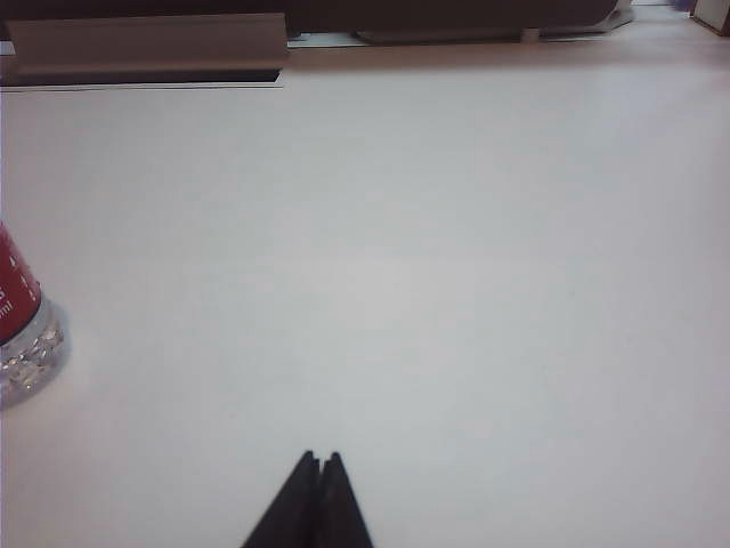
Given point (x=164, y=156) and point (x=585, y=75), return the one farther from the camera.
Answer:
point (x=585, y=75)
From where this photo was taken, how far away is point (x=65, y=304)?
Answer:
31.3 centimeters
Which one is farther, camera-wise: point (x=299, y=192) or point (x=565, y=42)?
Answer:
point (x=565, y=42)
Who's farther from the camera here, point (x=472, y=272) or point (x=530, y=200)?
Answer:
point (x=530, y=200)
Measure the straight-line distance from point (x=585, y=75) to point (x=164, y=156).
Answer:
46.0 centimeters
